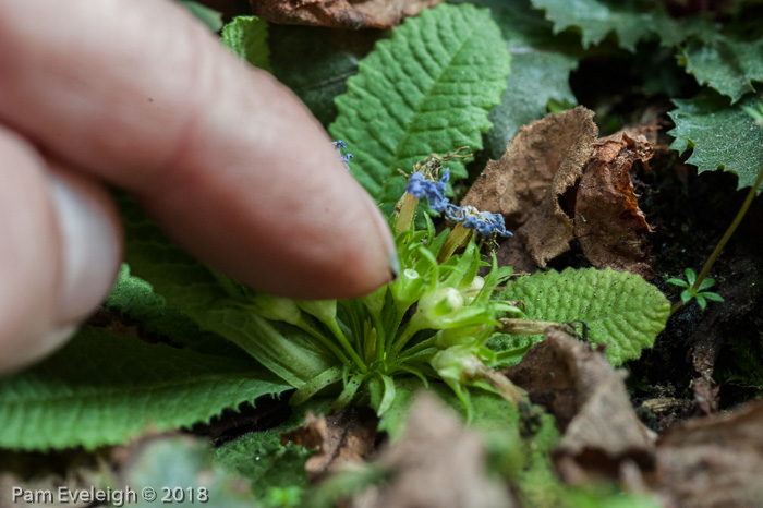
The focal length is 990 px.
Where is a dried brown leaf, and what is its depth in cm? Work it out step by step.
Position in the image: (539, 181)
Endpoints: (511, 248), (567, 111)
Size in pixels = sqrt((567 - 511)**2 + (248 - 111)**2) = 148 px
Real size ~ 2.1 cm
Depth = focal length * real size / size in pixels = 990 * 2.1 / 148 = 14.0 cm
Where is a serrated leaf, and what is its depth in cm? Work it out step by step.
Position in the image: (216, 302)
Endpoints: (118, 200), (314, 376)
Size in pixels = sqrt((314 - 118)**2 + (376 - 200)**2) = 263 px
Real size ~ 3.0 cm
Depth = focal length * real size / size in pixels = 990 * 3.0 / 263 = 11.3 cm
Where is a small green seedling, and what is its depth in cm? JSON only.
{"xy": [695, 290], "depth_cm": 12.2}
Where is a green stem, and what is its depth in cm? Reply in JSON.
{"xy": [346, 343], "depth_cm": 11.7}
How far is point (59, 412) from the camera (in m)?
0.105
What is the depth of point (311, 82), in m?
0.156
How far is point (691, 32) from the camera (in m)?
0.162
